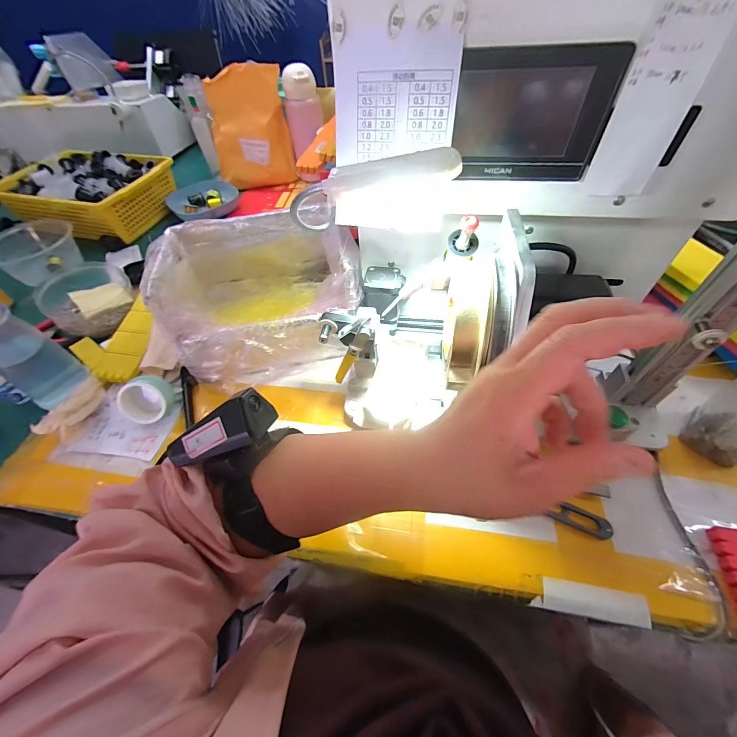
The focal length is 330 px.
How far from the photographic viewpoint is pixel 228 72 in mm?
717

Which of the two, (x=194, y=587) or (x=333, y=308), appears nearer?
(x=194, y=587)

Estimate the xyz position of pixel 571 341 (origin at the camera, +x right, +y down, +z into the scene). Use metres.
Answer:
(0.080, -0.011, 0.131)

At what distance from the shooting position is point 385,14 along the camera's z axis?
22.6 cm

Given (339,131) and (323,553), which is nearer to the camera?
(339,131)

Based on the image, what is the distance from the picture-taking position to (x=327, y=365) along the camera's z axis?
17.77 inches

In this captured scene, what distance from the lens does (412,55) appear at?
237mm

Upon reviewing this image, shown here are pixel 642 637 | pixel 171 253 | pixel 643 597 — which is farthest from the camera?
pixel 642 637

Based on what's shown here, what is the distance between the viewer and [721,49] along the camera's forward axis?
21.7cm

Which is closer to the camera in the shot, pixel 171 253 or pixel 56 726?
pixel 56 726

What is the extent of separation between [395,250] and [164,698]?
0.420m

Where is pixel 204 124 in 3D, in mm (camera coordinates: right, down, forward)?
(-423, -630, 858)

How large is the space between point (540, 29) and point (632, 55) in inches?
2.54

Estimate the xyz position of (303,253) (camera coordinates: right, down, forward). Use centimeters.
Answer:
(-9.3, -16.4, 47.7)

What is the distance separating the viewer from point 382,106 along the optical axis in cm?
25.4

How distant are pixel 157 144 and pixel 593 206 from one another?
4.118 feet

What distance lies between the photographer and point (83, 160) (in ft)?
2.705

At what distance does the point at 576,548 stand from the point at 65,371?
2.188ft

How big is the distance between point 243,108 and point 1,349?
685 mm

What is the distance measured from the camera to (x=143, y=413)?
1.362ft

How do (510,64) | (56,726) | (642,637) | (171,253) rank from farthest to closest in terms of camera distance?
(642,637)
(171,253)
(510,64)
(56,726)

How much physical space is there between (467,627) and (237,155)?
1.034m

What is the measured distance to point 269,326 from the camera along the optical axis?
0.393m
